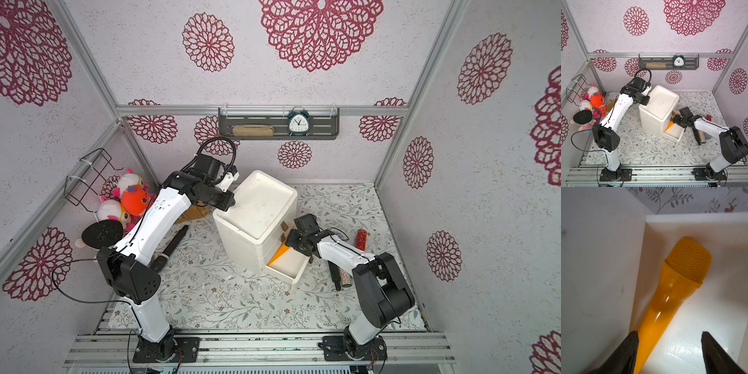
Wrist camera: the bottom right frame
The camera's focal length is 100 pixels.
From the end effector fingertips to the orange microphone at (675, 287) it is 4.4 cm.
